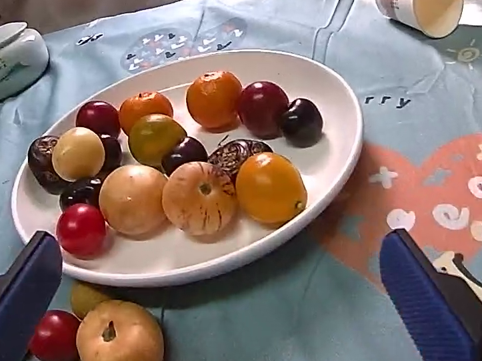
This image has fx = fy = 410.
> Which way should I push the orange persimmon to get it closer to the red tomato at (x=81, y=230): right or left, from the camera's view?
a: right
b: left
b
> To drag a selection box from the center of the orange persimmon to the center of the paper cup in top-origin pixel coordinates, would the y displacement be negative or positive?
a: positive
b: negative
b
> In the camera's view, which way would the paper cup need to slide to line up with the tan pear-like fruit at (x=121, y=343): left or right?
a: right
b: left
b
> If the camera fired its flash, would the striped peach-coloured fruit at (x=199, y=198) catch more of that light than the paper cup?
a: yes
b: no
a
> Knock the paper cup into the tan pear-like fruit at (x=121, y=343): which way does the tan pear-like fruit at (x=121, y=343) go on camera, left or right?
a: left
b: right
a
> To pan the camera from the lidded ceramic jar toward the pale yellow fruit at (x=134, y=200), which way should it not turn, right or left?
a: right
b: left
b
